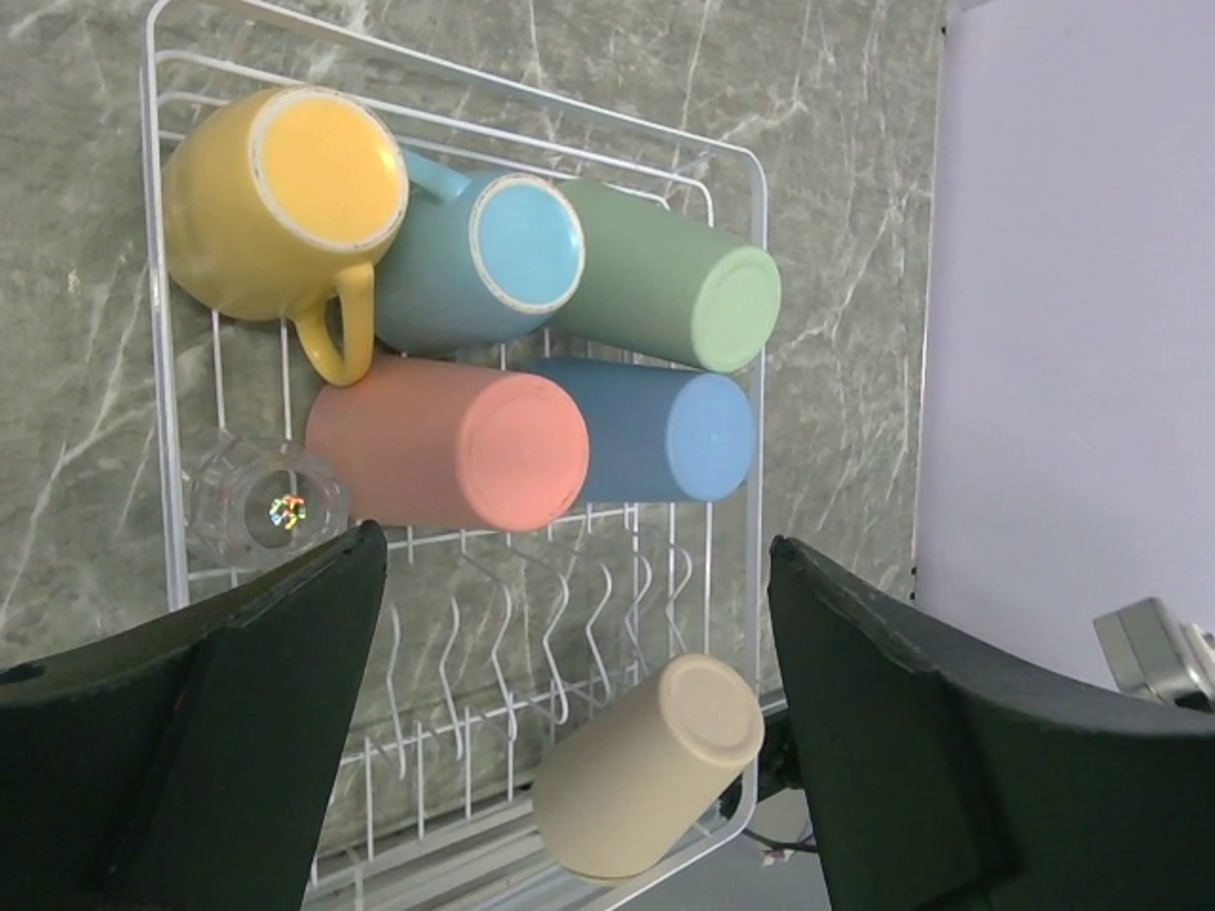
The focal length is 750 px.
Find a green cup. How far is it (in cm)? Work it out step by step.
Location: (672, 289)
Edge pixels: (638, 350), (680, 216)
Apparent size = √((680 - 638)² + (350 - 216)²) = 140 px
Actual size ≈ 6.6 cm
Depth = focal length · actual size / apparent size = 750 · 6.6 / 140 = 35.4 cm
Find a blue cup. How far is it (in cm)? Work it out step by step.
Location: (672, 431)
Edge pixels: (634, 501), (645, 367)
Apparent size = √((645 - 634)² + (501 - 367)²) = 134 px
Actual size ≈ 6.5 cm
Depth = focal length · actual size / apparent size = 750 · 6.5 / 134 = 36.4 cm
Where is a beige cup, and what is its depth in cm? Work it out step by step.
Location: (635, 777)
Edge pixels: (606, 711), (690, 826)
Apparent size = √((690 - 606)² + (826 - 711)²) = 142 px
Actual size ≈ 7.1 cm
Depth = focal length · actual size / apparent size = 750 · 7.1 / 142 = 37.5 cm
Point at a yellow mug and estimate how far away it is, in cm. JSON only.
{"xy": [289, 185], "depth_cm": 24.6}
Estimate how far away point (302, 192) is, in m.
0.25
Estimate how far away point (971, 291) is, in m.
0.83
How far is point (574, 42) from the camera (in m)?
0.47
